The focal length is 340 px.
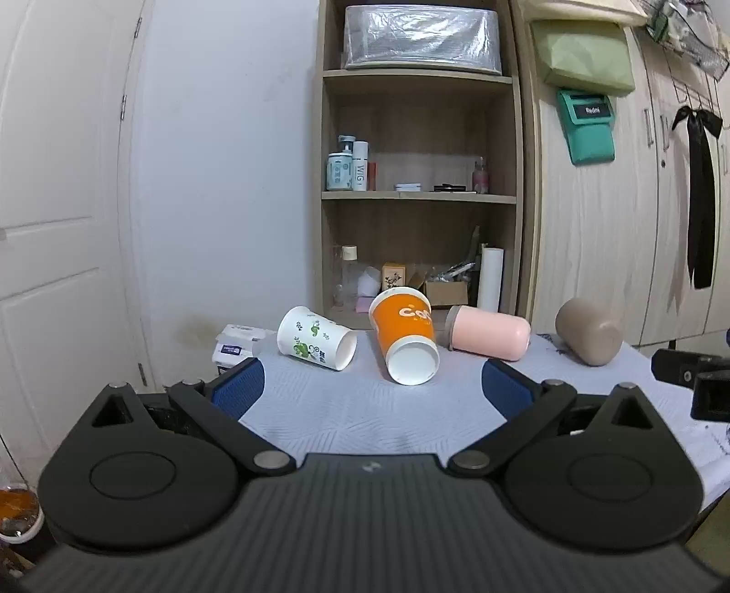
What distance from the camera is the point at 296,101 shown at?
3.531ft

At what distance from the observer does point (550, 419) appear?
70 millimetres

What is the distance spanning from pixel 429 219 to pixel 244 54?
95.4 cm

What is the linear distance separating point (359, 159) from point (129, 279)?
1079 mm

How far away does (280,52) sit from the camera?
1032 millimetres

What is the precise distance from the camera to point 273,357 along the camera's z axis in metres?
0.455

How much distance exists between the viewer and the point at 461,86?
2.511 feet

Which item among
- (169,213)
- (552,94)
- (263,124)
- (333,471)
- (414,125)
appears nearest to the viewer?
(333,471)

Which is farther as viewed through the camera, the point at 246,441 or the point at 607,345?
the point at 607,345

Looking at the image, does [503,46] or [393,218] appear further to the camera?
[393,218]

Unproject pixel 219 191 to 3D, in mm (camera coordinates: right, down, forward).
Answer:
(-563, -343, 1168)

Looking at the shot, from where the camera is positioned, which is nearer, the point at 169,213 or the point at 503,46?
the point at 503,46

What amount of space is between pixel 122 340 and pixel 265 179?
0.882 metres

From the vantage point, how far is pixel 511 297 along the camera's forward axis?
0.835 meters

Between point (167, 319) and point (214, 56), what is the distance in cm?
112.6

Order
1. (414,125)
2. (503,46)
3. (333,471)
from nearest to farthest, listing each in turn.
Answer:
(333,471) → (503,46) → (414,125)

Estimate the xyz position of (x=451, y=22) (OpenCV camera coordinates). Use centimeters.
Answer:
(20.6, -64.8, 65.0)

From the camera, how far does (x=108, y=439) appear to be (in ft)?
0.168

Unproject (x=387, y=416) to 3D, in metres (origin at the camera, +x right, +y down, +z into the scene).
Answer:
(0.020, 0.139, 0.333)

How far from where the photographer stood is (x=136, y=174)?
114.2 cm

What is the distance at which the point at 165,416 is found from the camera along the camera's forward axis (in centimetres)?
7.6

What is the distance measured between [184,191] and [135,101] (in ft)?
1.663

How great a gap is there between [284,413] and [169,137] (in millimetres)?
1291
